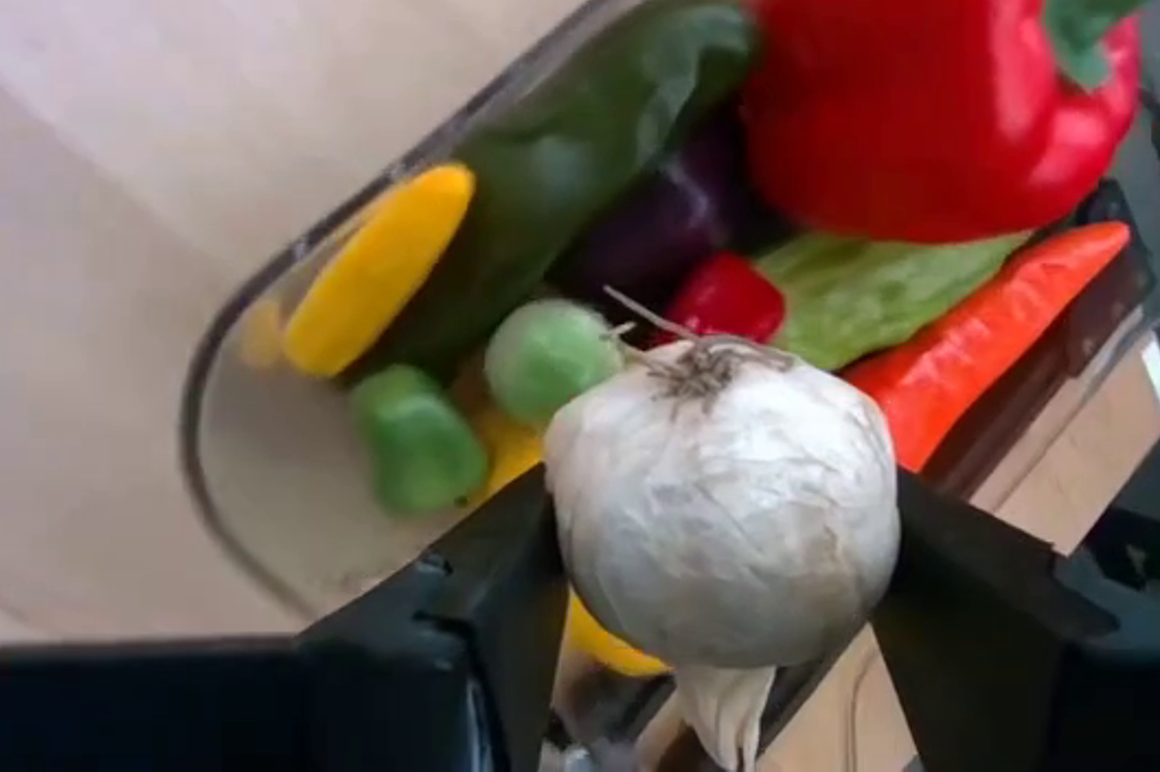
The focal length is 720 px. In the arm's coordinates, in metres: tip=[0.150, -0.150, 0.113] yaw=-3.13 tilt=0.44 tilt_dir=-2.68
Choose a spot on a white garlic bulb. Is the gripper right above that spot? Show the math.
White garlic bulb: pixel (720, 505)
Where the gripper would land: (710, 503)
Offset right in the image: about -0.013 m
Offset up in the image: about 0.010 m
Image right, in the arm's axes = (cos(yaw), sin(yaw)) = (cos(-3.13), sin(-3.13)) = (-1.000, -0.012)
Image up, in the arm's axes = (-sin(yaw), cos(yaw)) = (0.012, -1.000)
Move = offset right * image right + offset up * image up = -0.013 * (-1.000, -0.012) + 0.010 * (0.012, -1.000) = (0.013, -0.010) m
Goal = tip + move = (0.150, -0.150) + (0.013, -0.010) = (0.163, -0.160) m
Length of the move = sqrt(0.013^2 + (-0.010)^2) = 0.016 m
Lined up (within 0.02 m)? 0.016 < 0.02, so yes
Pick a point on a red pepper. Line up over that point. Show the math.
Red pepper: pixel (939, 93)
Where the gripper would land: (710, 503)
Offset right in the image: about 0.049 m
Offset up in the image: about 0.064 m
Image right, in the arm's axes = (cos(yaw), sin(yaw)) = (cos(-3.13), sin(-3.13)) = (-1.000, -0.012)
Image up, in the arm's axes = (-sin(yaw), cos(yaw)) = (0.012, -1.000)
Move = offset right * image right + offset up * image up = 0.049 * (-1.000, -0.012) + 0.064 * (0.012, -1.000) = (-0.048, -0.065) m
Goal = tip + move = (0.150, -0.150) + (-0.048, -0.065) = (0.102, -0.215) m
Length of the move = sqrt((-0.048)^2 + (-0.065)^2) = 0.081 m
Lined up to begin with (within 0.02 m)? 0.081 >= 0.02, so no
